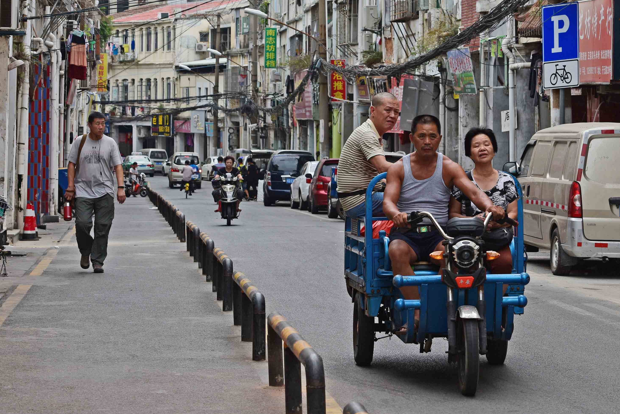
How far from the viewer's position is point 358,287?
882 centimetres

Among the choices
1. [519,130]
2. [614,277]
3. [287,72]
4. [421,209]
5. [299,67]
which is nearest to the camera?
[421,209]

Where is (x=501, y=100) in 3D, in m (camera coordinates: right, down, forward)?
(4.97, -2.75, 30.53)

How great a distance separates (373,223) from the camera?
28.4ft

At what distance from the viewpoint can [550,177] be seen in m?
17.1

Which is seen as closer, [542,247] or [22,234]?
[542,247]

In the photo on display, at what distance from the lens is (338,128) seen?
172ft

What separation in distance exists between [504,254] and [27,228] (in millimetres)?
15482

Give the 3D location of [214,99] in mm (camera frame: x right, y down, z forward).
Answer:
(-6042, -6773, 74539)

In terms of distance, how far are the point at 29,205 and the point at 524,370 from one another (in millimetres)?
16070

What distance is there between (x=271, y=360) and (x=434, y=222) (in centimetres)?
146

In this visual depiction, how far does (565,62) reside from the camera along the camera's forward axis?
21967mm

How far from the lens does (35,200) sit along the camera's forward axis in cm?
2690

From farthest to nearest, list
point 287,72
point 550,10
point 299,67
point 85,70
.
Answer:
point 287,72, point 299,67, point 85,70, point 550,10

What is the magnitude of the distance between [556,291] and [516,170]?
1.53m

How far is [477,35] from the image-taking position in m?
25.0

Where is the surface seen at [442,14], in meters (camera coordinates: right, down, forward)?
(3.87, -5.61, 34.39)

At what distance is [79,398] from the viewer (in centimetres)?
771

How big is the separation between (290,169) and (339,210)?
39.6 ft

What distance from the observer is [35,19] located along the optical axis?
27453 millimetres

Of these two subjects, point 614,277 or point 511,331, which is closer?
point 511,331

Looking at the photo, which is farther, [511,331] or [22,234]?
[22,234]

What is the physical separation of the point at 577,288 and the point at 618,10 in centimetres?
812
